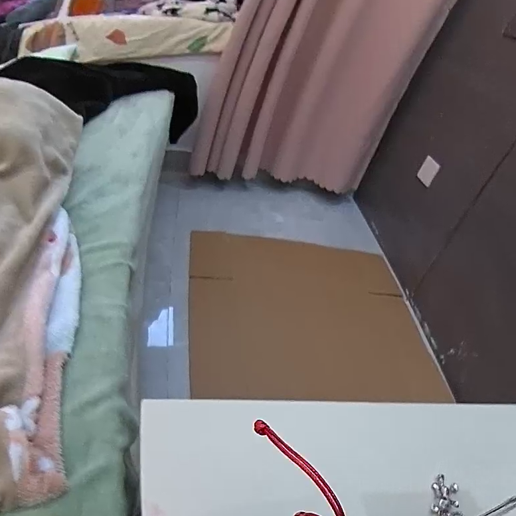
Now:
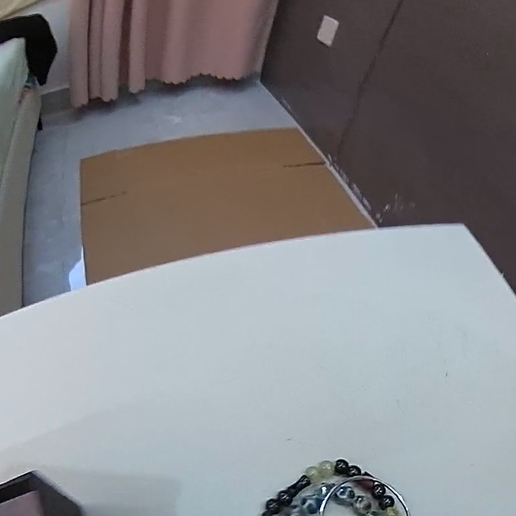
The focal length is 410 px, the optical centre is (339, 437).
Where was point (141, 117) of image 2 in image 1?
[247, 205]
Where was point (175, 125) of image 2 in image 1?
[278, 224]
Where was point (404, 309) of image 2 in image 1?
[501, 465]
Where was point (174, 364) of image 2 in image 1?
[377, 476]
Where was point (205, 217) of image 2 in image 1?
[300, 325]
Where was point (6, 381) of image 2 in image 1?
[256, 454]
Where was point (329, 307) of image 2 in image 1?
[461, 457]
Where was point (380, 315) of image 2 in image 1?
[488, 467]
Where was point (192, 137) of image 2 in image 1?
[292, 241]
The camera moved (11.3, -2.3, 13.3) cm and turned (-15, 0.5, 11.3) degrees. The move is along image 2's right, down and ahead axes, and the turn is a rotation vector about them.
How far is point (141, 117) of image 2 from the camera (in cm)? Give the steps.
Match in image 1: (247, 205)
Lens distortion: too large to triangulate
Depth ≈ 89.9 cm
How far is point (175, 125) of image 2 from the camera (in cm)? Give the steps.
Match in image 1: (278, 224)
Lens distortion: too large to triangulate
Depth ≈ 91.6 cm
